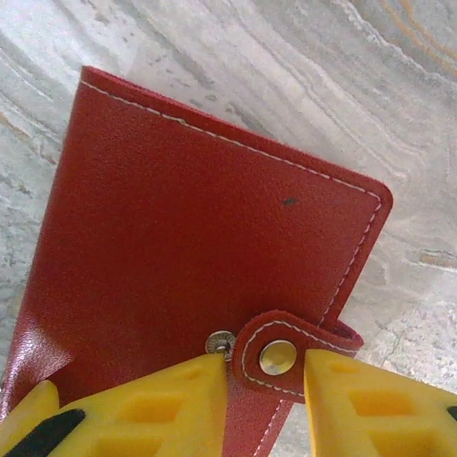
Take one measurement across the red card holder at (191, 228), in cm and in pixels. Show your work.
True span ≈ 7.4 cm
Opposite edges: (38, 243), (338, 321)
Span in pixels = sqrt((338 - 38)^2 + (321 - 243)^2) = 310 px
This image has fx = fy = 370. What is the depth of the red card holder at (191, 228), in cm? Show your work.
Distance = focal length * true span / span in pixels = 370 * 7.4 / 310 = 8.8 cm
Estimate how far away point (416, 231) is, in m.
0.11
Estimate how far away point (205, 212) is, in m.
0.08
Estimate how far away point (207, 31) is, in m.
0.09
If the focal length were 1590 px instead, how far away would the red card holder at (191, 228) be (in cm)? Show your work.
Distance = focal length * true span / span in pixels = 1590 * 7.4 / 310 = 38.0 cm
